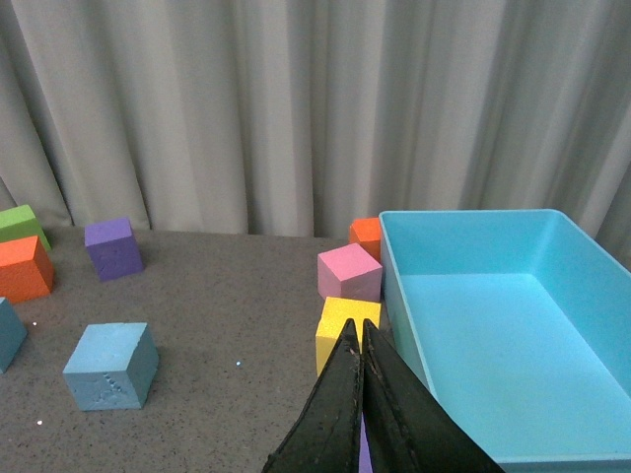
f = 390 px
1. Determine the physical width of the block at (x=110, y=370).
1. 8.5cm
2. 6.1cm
1
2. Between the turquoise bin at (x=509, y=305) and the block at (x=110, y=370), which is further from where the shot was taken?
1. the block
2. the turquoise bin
2
